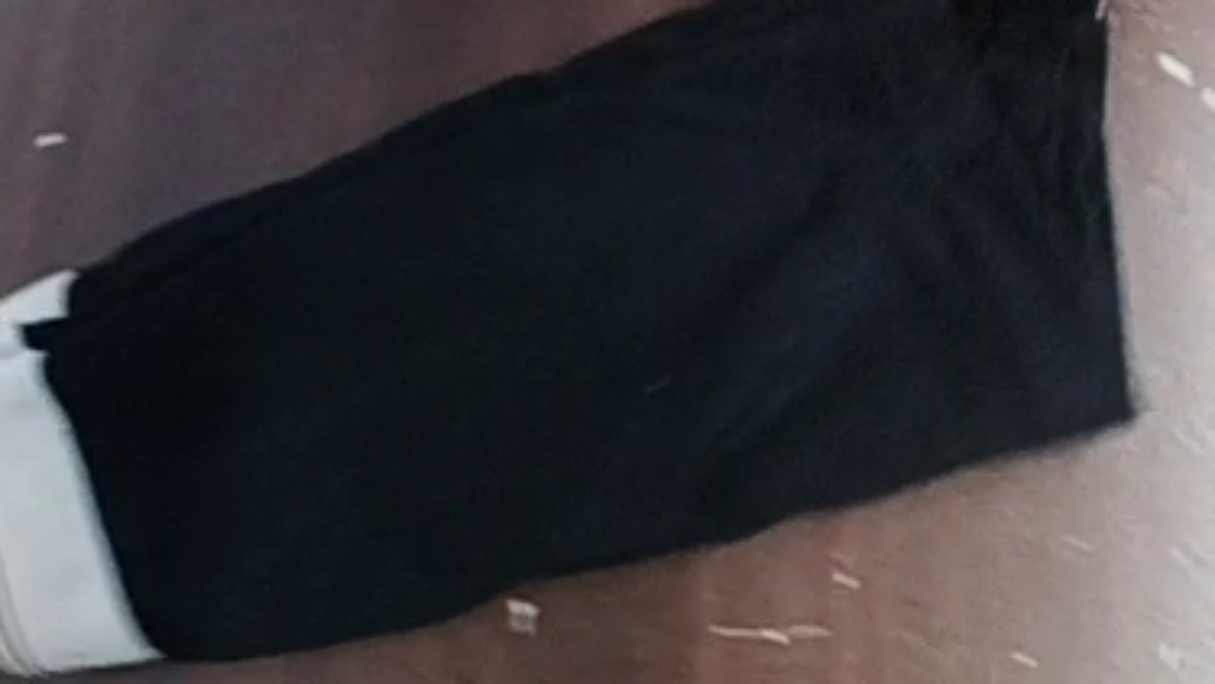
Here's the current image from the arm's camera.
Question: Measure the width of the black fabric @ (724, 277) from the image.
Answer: 3.6 inches

